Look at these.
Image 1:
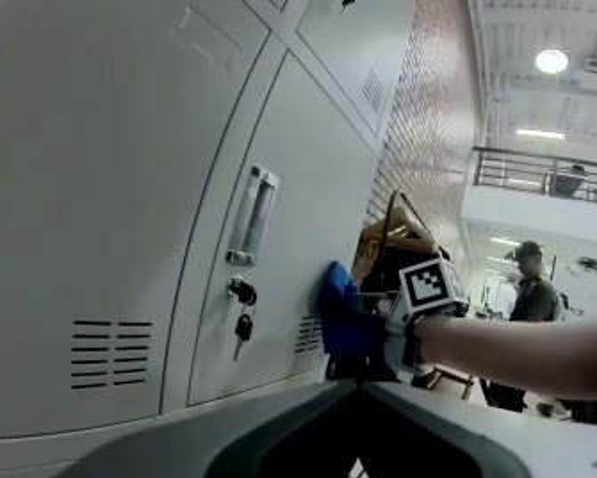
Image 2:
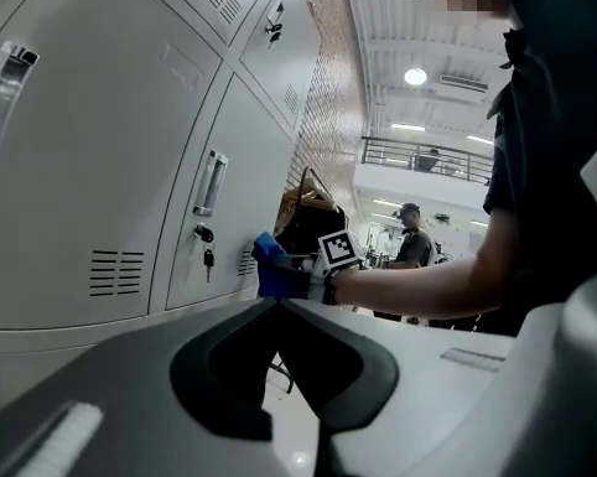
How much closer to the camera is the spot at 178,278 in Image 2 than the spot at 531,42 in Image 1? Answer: 2471 mm
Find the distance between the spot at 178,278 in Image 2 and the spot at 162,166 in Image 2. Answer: 175 mm
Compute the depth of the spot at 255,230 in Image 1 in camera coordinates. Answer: 307 mm
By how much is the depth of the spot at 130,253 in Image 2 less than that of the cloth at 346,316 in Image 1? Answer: 244 mm
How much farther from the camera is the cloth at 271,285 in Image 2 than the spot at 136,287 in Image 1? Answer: 198 mm
